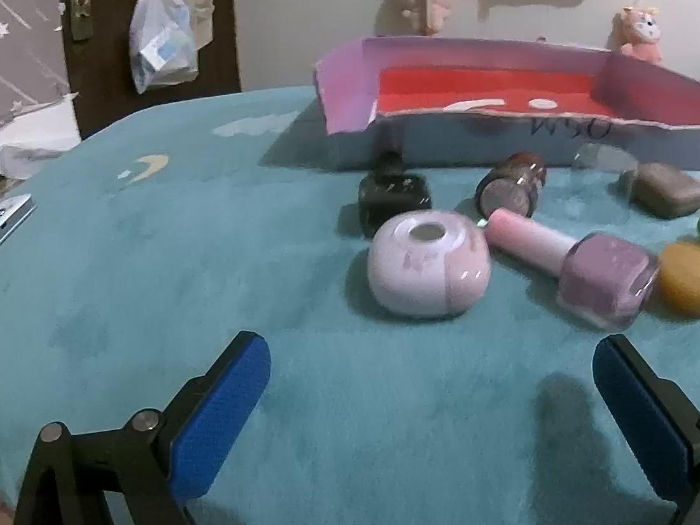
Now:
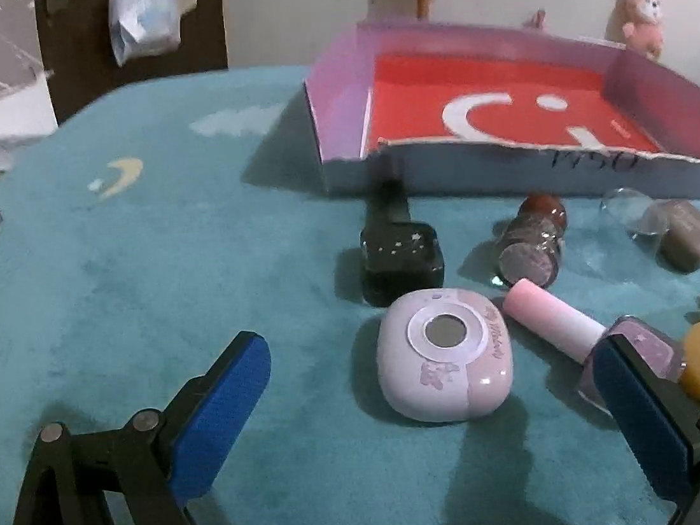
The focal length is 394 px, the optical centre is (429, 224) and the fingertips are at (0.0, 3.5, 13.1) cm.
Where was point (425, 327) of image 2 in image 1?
[410, 230]
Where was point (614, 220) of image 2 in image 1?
[595, 179]
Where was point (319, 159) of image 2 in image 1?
[326, 134]
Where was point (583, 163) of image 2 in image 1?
[560, 130]
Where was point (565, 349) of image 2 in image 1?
[541, 263]
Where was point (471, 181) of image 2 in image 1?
[463, 152]
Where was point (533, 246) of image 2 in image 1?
[510, 182]
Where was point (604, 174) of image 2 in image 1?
[582, 140]
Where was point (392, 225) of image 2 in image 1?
[388, 176]
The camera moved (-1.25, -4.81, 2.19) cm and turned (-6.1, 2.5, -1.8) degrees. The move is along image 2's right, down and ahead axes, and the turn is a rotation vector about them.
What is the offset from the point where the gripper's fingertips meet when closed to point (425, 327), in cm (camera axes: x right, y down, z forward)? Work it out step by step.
In image 1: (410, 230)
Lens distortion: small
Corrected for the turn = (410, 230) rotated by (6.1, -2.5, 1.8) degrees = (393, 187)
Disparity in y = 187 − 327 = -140 px
Pixels from centre = 187 − 224 = -37 px
Depth = (focal length × move down − pixels from centre × move ahead) / disparity = (394 × (-4.81) − (-37) × 2.19) / (-140) = (-1895.14 − (-81.03)) / (-140) = -1814.11 / (-140) = 13.0 cm
Right of the camera = (x − centre x) × depth / focal length = (425 − 429) × 13.0 / 394 = -0.1 cm
Down from the camera = (y − centre y) × depth / focal length = (327 − 224) × 13.0 / 394 = 3.4 cm
Offset = (right, down, depth) − fingertips = (-0.1, 3.4, 13.0) − (0.0, 3.5, 13.1) = (-0.1, -0.1, -0.1) cm
Is that point where the fingertips would close? yes
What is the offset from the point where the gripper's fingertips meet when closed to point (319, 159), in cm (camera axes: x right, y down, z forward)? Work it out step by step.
In image 1: (326, 134)
Lens distortion: small
Corrected for the turn = (326, 134) rotated by (6.1, -2.5, 1.8) degrees = (308, 83)
Disparity in y = 83 − 159 = -76 px
Pixels from centre = 83 − 224 = -141 px
Depth = (focal length × move down − pixels from centre × move ahead) / disparity = (394 × (-4.81) − (-141) × 2.19) / (-76) = (-1895.14 − (-308.79)) / (-76) = -1586.35 / (-76) = 20.9 cm
Right of the camera ≈ -6.0 cm
Down from the camera ≈ -3.6 cm
Offset = (right, down, depth) − fingertips = (-6.0, -3.6, 20.9) − (0.0, 3.5, 13.1) = (-6.0, -7.1, 7.8) cm
Is that point where the fingertips would close? no
